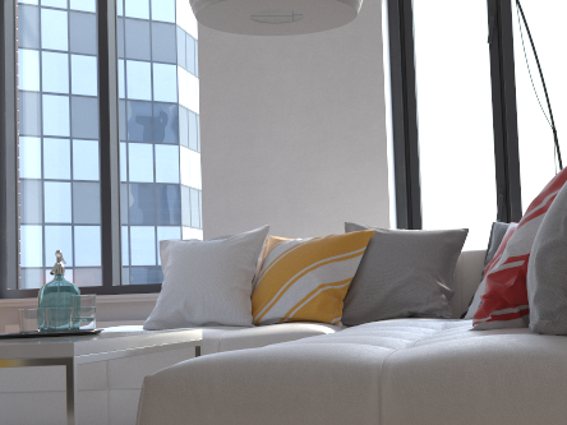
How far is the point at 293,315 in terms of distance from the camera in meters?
4.58

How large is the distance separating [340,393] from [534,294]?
50cm

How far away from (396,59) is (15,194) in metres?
2.37

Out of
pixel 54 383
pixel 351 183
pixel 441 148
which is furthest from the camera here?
pixel 441 148

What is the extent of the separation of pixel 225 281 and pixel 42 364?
2.11 m

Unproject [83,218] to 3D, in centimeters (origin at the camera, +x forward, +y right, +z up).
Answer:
(666, -115, -4)

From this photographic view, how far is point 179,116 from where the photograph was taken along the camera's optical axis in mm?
6591

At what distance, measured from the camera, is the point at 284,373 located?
1.87 meters

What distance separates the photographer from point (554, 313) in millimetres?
2061

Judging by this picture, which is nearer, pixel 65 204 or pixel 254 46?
pixel 254 46

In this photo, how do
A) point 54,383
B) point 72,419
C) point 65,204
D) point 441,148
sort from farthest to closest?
1. point 65,204
2. point 441,148
3. point 54,383
4. point 72,419

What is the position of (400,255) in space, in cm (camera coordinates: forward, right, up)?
(467, 49, -18)

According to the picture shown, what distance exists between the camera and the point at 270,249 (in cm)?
490

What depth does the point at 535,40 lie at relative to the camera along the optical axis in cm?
621

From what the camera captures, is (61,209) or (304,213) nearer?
(304,213)

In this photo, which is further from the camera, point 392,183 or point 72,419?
point 392,183

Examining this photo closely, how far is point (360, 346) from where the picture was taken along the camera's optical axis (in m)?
2.06

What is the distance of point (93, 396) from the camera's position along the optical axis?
415 cm

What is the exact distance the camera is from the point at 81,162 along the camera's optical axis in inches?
263

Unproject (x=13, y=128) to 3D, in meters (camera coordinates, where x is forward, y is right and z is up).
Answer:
(6.77, -1.58, 0.50)

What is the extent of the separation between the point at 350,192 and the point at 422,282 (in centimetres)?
136

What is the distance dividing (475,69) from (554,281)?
431 cm

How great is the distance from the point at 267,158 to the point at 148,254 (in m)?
1.04
